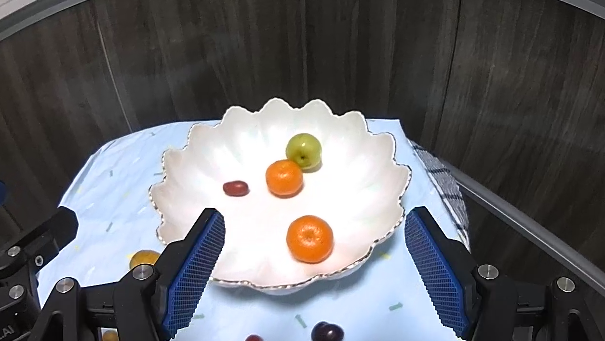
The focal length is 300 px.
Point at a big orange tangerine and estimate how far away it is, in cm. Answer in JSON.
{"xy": [308, 237], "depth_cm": 26.9}
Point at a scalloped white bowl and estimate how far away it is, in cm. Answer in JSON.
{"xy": [356, 190], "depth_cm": 35.5}
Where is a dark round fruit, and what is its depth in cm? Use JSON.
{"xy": [327, 335], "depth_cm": 20.2}
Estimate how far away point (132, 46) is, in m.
0.46
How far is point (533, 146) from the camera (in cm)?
32.1
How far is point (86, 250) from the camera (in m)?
0.27
